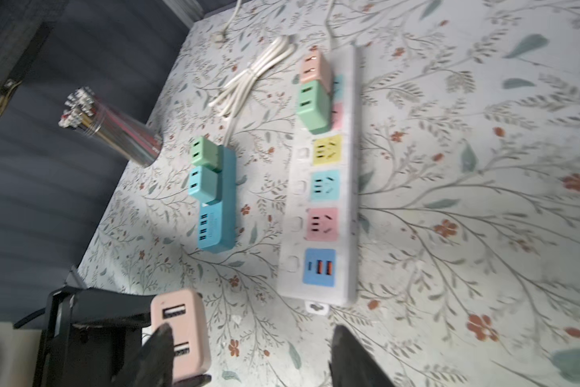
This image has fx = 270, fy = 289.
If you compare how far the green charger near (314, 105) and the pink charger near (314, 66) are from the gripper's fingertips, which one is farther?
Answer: The pink charger
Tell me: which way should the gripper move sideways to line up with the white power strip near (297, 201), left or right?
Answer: Right
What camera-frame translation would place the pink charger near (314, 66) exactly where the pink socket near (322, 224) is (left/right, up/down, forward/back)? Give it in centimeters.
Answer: Right: 0.2 cm; down: 16.8 cm; back: 2.5 cm
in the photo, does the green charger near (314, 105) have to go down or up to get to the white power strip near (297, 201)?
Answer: Down
